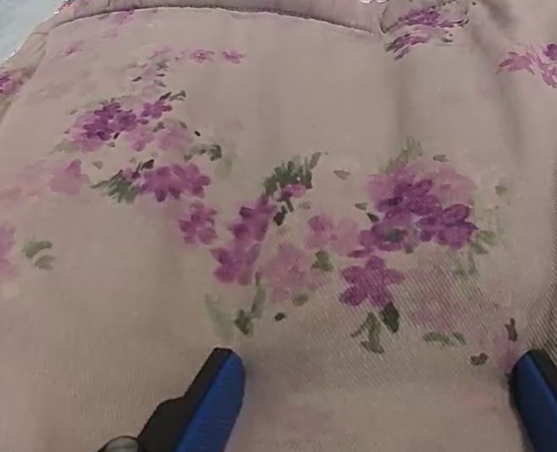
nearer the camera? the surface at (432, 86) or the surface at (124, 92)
The surface at (432, 86)
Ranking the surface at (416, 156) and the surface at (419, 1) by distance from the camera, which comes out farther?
The surface at (419, 1)
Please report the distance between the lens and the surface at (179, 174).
6.1 inches
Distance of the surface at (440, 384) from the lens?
4.0 inches
